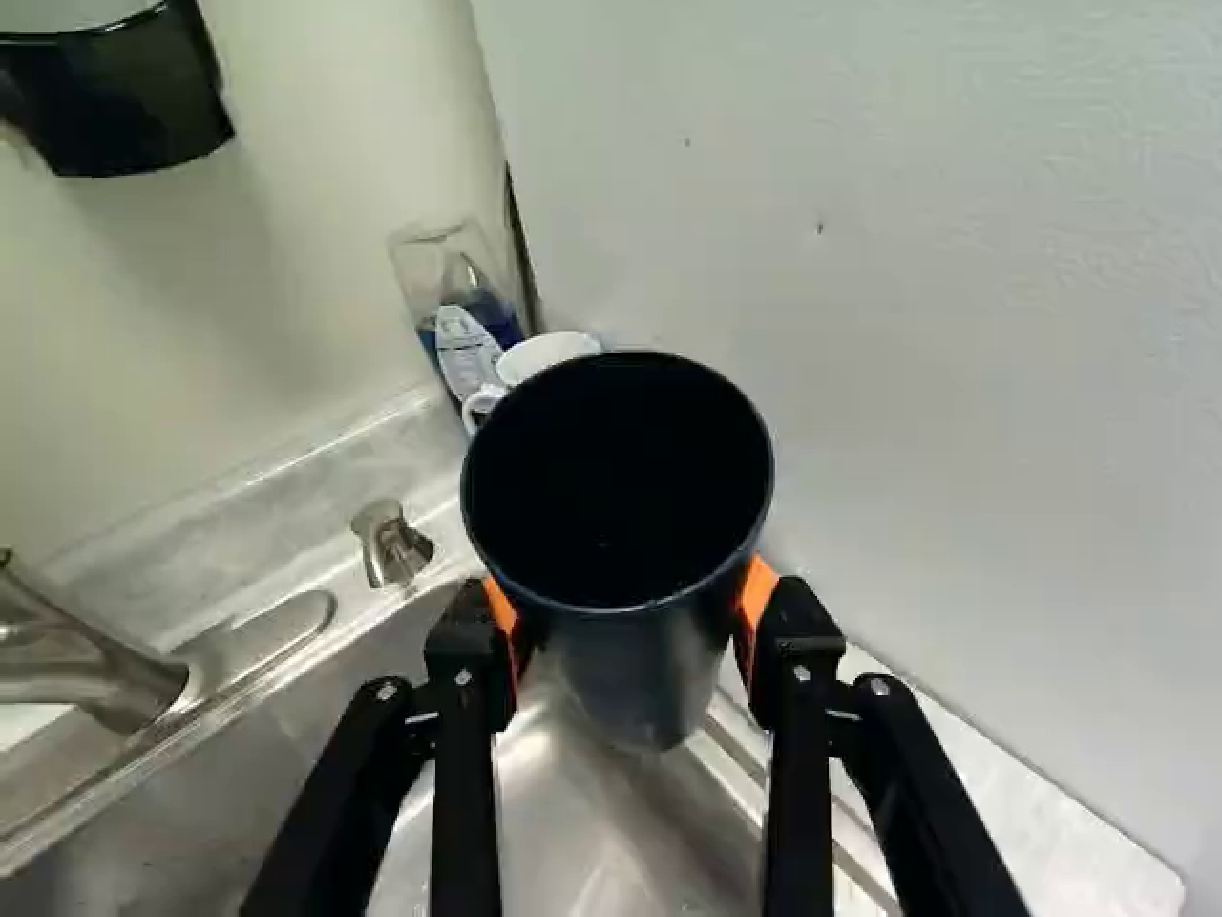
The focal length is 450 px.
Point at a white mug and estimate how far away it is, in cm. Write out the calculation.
Location: (541, 352)
Endpoints: (462, 409), (581, 332)
Size in the image = √((581 − 462)² + (409 − 332)²) = 142 px
Actual size ≈ 12.2 cm
Distance from the camera = focal length × actual size ÷ size in the image = 450 × 12.2 ÷ 142 = 38.7 cm
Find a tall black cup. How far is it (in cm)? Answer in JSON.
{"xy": [617, 478], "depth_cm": 17.2}
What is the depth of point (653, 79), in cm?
23.1
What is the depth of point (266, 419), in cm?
39.4
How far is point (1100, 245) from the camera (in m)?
0.139
